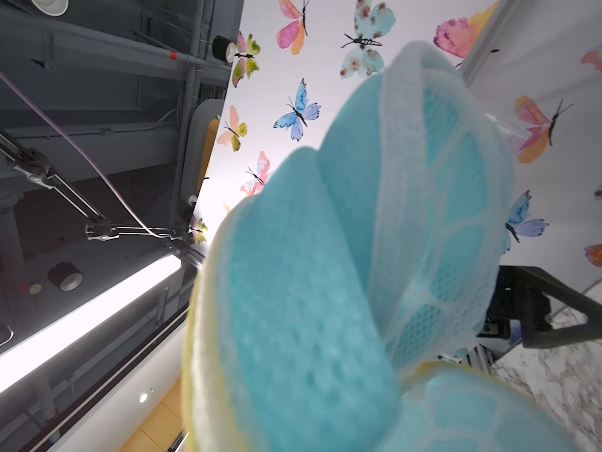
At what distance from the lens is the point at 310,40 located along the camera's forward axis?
607 mm

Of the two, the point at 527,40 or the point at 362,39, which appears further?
the point at 362,39

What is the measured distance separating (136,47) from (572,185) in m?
2.191

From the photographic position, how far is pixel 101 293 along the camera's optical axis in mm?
651

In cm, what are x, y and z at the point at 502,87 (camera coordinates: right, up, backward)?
(38.5, 24.8, -51.3)

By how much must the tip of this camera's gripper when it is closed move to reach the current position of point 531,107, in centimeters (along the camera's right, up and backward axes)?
(44.1, 26.1, -41.5)

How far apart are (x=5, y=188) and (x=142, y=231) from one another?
1249 mm

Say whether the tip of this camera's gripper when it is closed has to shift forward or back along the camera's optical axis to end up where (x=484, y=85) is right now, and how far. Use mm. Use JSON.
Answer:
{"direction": "forward", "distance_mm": 425}

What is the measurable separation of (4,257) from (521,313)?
242.4 centimetres

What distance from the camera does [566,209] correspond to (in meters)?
0.542

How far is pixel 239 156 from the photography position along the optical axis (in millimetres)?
782

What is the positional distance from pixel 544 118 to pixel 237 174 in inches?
28.69

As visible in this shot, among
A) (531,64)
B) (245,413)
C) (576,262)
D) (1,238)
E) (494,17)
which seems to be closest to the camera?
(245,413)

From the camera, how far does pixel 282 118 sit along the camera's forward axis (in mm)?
700

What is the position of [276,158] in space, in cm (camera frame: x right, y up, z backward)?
(-7.5, 18.8, -74.4)

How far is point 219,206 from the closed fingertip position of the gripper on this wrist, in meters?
0.819

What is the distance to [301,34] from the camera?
609 millimetres

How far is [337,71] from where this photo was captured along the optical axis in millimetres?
611

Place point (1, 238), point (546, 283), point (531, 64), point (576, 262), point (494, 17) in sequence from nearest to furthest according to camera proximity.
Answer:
point (546, 283) → point (494, 17) → point (531, 64) → point (576, 262) → point (1, 238)

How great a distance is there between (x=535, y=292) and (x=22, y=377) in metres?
0.846

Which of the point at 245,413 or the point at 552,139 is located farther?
the point at 552,139

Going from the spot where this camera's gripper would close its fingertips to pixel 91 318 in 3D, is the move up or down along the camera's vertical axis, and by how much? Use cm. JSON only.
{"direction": "down", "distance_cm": 17.0}

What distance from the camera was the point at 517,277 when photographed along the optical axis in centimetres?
22.8

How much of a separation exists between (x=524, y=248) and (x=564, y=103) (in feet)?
0.891

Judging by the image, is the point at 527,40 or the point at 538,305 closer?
the point at 538,305

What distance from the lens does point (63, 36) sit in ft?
4.100

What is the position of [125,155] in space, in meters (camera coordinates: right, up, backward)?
(-1.501, 0.560, -2.050)
